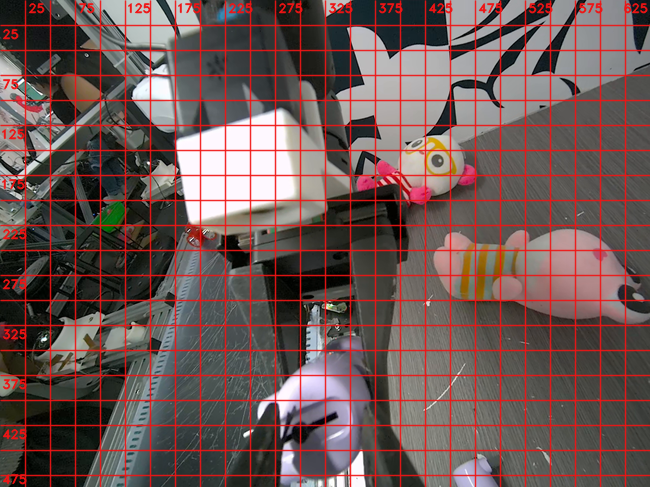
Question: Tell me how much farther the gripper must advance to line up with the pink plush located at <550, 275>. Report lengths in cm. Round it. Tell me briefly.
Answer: Something like 20 cm.

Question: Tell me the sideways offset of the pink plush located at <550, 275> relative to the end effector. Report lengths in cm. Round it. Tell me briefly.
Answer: About 24 cm to the right.

